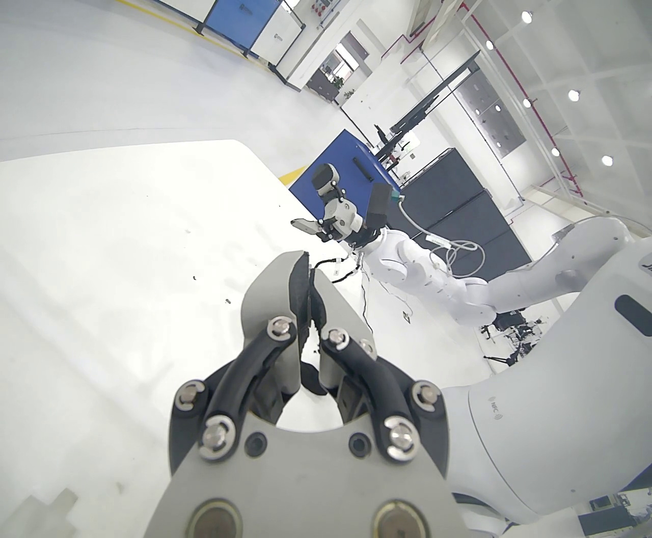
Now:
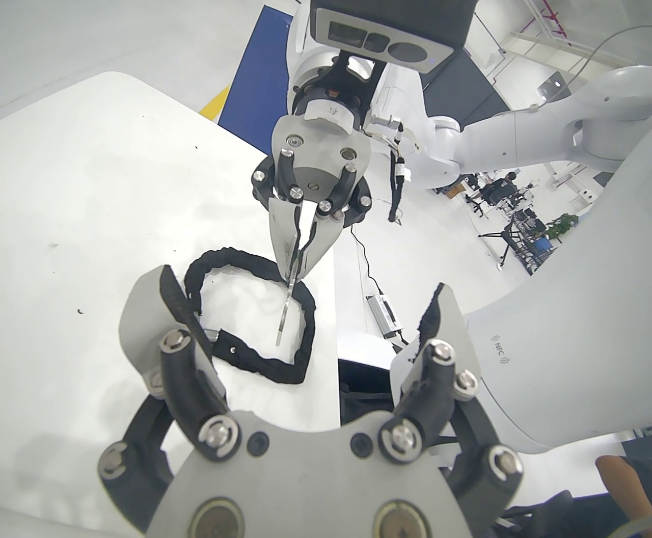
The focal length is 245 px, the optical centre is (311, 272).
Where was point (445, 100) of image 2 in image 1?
[465, 227]
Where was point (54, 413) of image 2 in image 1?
[158, 336]
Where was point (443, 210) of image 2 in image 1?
[452, 323]
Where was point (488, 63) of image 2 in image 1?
[507, 206]
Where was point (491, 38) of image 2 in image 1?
[512, 187]
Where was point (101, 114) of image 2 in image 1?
[227, 164]
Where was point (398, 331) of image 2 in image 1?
hidden
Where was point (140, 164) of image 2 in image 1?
[245, 203]
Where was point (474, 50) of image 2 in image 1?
[495, 193]
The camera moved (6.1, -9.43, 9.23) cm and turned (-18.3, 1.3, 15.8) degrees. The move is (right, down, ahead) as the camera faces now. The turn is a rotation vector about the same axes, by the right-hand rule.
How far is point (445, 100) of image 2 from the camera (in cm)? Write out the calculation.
In image 1: (465, 227)
Lens distortion: too large to triangulate
Depth by eye ≈ 316.8 cm
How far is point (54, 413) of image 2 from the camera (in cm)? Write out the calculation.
In image 1: (158, 336)
Lens distortion: too large to triangulate
Depth by eye ≈ 19.3 cm
